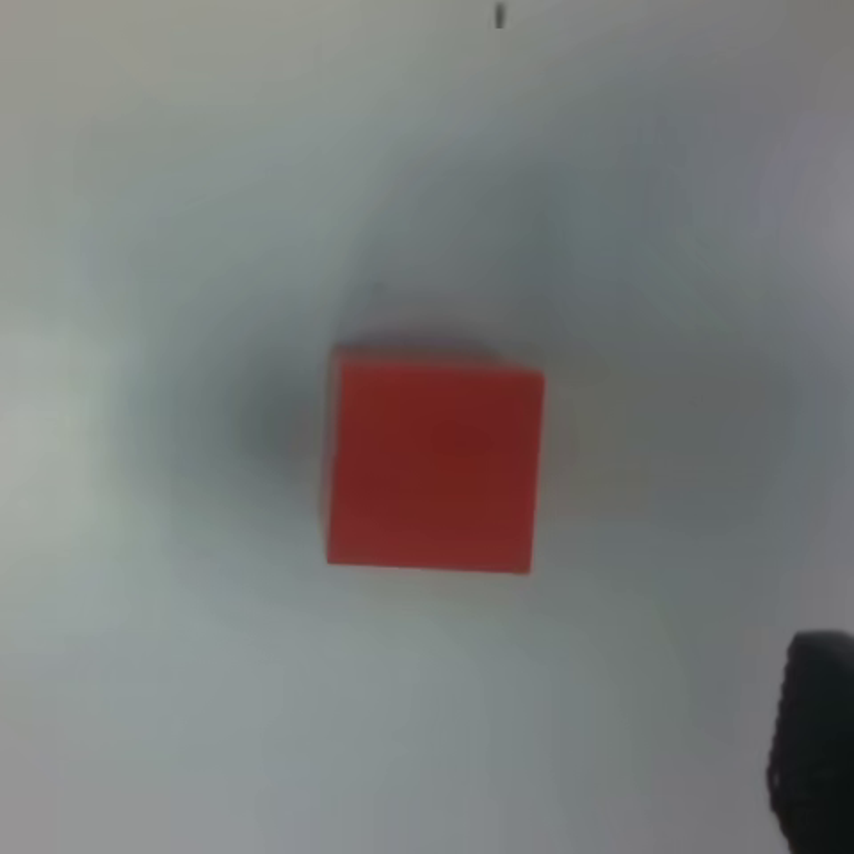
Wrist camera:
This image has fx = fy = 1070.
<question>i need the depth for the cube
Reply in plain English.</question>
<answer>The camera sees the cube at a depth of 0.200 m.</answer>
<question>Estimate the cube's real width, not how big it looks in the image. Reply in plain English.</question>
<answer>From the image, the width of the cube is estimated at 0.039 m.</answer>
